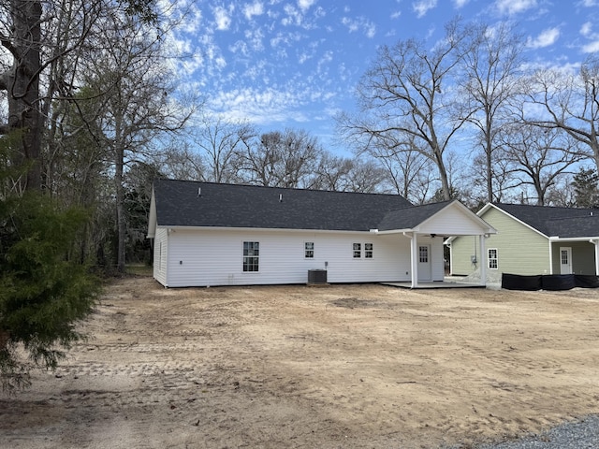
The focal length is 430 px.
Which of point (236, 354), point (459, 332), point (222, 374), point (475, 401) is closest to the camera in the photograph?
point (475, 401)

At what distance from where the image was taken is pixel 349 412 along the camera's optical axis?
4.37 meters

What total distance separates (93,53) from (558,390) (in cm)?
813

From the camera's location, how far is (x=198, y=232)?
18.0 metres

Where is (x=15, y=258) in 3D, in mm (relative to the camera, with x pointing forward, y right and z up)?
(3688, -2463, -296)

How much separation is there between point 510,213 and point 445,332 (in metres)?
19.3

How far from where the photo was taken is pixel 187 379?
5.43m

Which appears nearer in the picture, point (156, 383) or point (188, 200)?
point (156, 383)

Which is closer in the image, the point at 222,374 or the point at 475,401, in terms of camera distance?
the point at 475,401

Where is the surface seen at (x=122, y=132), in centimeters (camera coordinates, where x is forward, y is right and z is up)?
(1581, -660, 343)

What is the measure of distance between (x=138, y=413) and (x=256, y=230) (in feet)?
47.7

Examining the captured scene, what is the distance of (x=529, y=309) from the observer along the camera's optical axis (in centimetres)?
1284

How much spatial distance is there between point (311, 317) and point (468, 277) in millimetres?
18118

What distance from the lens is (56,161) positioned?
1559 centimetres

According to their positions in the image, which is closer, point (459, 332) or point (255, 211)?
point (459, 332)

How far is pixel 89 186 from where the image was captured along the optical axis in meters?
20.2

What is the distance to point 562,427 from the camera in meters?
4.00

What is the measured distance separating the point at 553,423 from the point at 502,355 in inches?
112

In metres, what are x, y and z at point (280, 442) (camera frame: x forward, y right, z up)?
(3.65, -0.16, -1.88)

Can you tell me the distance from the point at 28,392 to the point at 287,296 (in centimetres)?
1079

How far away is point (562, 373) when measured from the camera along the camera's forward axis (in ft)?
19.3

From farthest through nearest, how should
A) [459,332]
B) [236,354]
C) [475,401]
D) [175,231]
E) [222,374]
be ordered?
1. [175,231]
2. [459,332]
3. [236,354]
4. [222,374]
5. [475,401]

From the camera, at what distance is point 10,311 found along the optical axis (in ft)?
11.7
